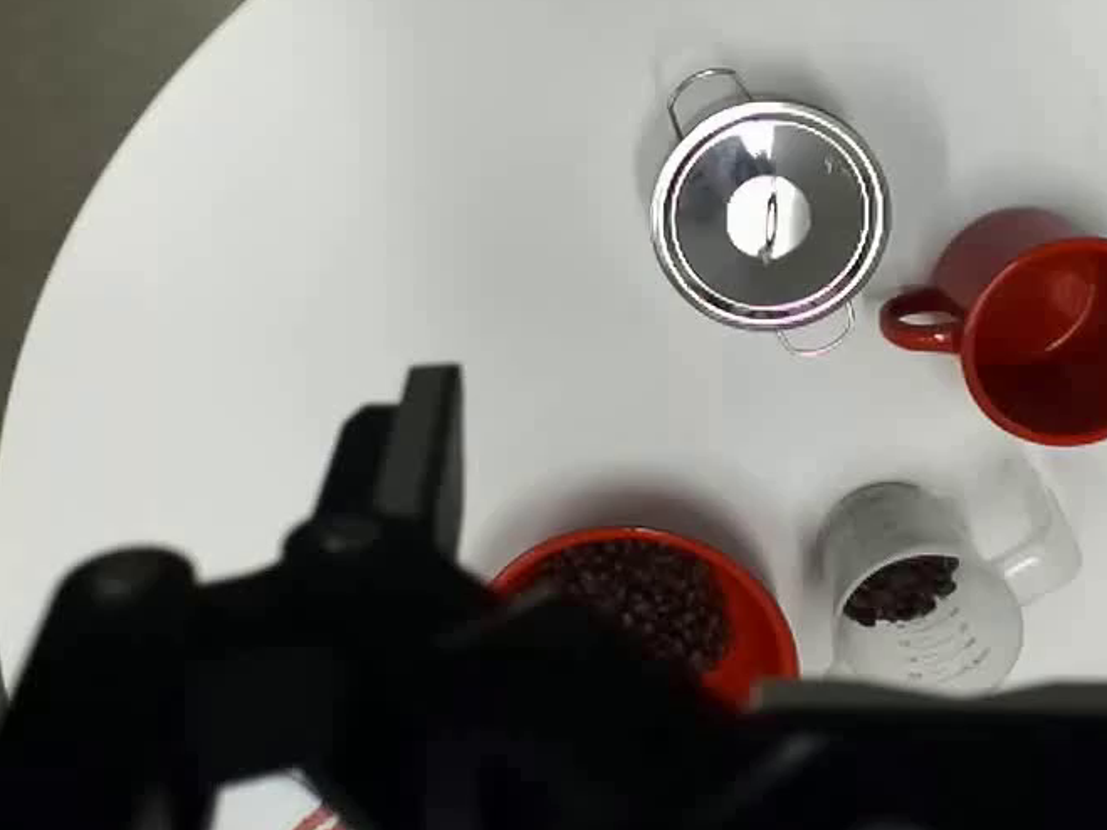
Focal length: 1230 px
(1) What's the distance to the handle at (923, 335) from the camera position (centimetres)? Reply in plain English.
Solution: The distance from the camera to the handle at (923, 335) is 54.1 cm.
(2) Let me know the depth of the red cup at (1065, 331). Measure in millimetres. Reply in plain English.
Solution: From the viewpoint of this photo, the red cup at (1065, 331) is 591 mm away.
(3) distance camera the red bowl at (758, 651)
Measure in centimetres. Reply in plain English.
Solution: In this image, the depth of the red bowl at (758, 651) is roughly 63.2 cm.
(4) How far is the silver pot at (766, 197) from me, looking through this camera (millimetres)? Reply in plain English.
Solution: Relative to the camera, the silver pot at (766, 197) sits at a depth of 523 mm.
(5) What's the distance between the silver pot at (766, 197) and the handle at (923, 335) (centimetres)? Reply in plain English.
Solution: The silver pot at (766, 197) and the handle at (923, 335) are 9.5 cm apart.
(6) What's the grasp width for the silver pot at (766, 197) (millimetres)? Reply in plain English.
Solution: The silver pot at (766, 197) has a width of 102 mm.
